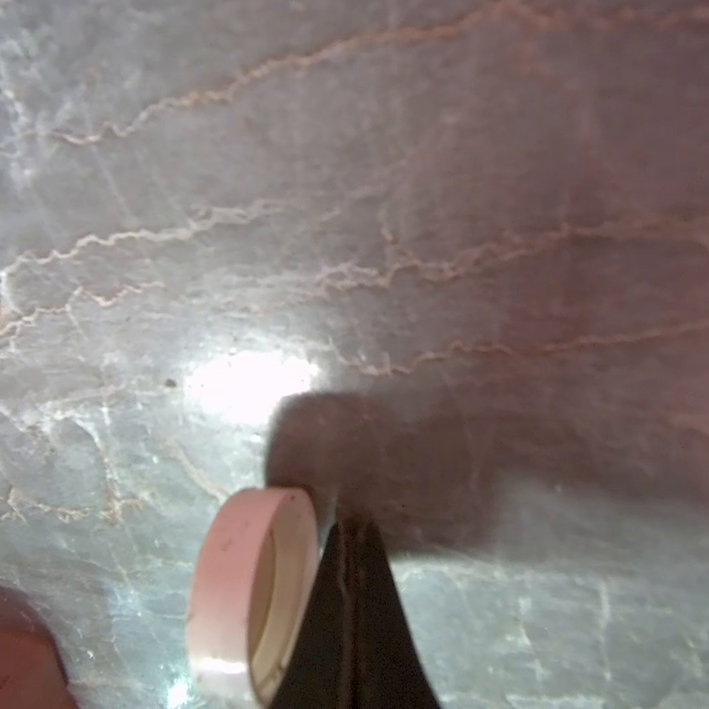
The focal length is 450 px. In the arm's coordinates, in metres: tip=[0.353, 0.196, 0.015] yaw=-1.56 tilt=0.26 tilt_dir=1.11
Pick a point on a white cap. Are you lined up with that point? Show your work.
White cap: at (251, 589)
Where the gripper would land: (345, 540)
Error right in the image: about -0.009 m
Error up in the image: about 0.014 m, after correcting for the viewing angle (in raw pixels, the point is below the landing spot)
Image right, in the arm's axes = (cos(yaw), sin(yaw)) = (cos(-1.56), sin(-1.56)) = (0.011, -1.000)
Image up, in the arm's axes = (-sin(yaw), cos(yaw)) = (1.000, 0.011)
Move = error right * image right + error up * image up = -0.009 * (0.011, -1.000) + 0.014 * (1.000, 0.011) = (0.014, 0.009) m
Goal = tip + move = (0.353, 0.196) + (0.014, 0.009) = (0.367, 0.205) m
Length of the move = sqrt(0.014^2 + 0.009^2) = 0.017 m
Lined up (within 0.02 m)? 0.017 < 0.02, so yes
